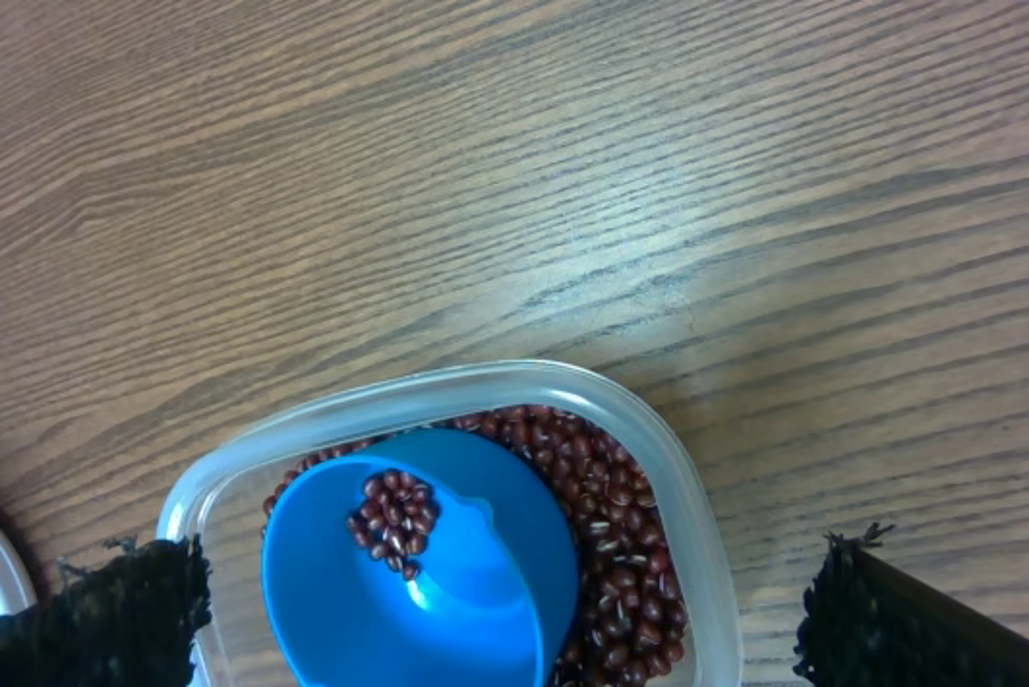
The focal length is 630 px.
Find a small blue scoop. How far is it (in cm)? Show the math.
Position in the image: (453, 631)
Endpoints: (264, 563), (575, 563)
Span in the image = 575 - 264 = 311 px
True span ≈ 9.1 cm
Depth = focal length * true span / span in the image = 630 * 9.1 / 311 = 18.4 cm
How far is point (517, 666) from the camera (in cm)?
19.0
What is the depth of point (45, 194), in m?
0.28
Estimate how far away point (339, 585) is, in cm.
19.9
